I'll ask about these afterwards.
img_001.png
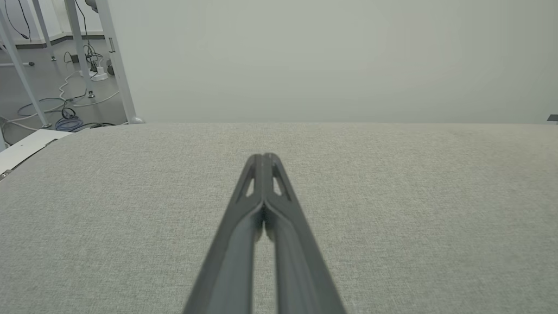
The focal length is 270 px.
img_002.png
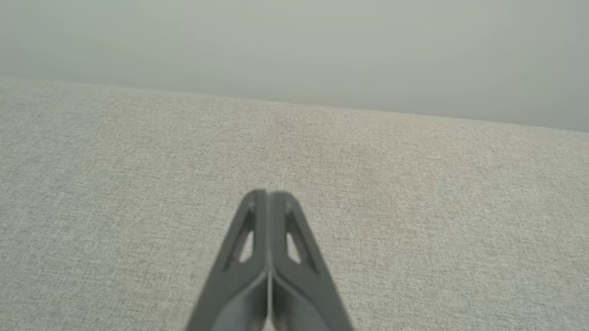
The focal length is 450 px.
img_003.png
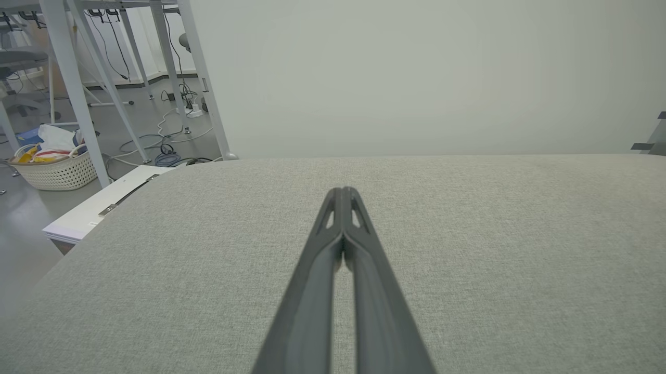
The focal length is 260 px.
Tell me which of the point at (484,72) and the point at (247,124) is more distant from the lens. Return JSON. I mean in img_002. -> {"result": "point at (484,72)"}
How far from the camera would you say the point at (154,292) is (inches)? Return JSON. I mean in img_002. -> {"result_in": 10.1}
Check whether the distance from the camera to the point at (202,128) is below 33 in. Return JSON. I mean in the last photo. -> {"result": false}
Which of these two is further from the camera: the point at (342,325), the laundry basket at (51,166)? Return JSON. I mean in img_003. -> {"result": "laundry basket at (51,166)"}
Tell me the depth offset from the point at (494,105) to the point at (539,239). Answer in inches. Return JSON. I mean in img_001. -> {"result_in": -17.6}
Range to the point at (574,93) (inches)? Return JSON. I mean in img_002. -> {"result_in": 25.7}
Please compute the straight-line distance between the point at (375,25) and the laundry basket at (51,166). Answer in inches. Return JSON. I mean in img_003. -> {"result_in": 53.2}
